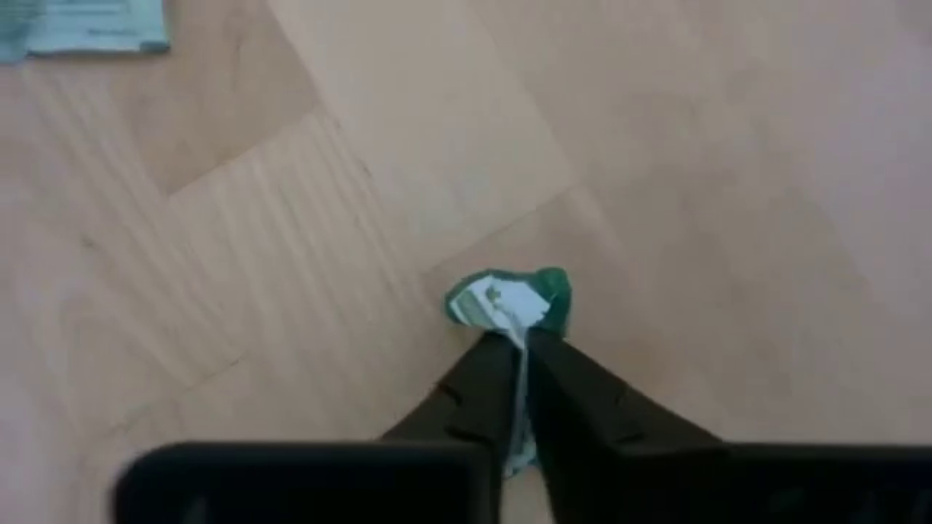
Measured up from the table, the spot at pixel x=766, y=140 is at 0 cm.
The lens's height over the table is 12 cm.
